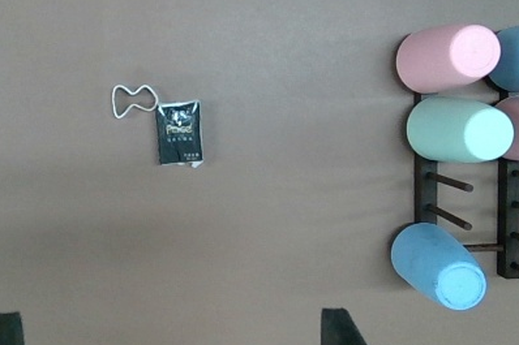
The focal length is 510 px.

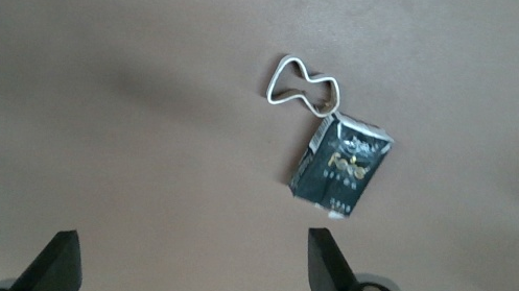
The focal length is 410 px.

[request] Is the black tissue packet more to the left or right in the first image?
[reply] left
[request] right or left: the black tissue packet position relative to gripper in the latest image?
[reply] right
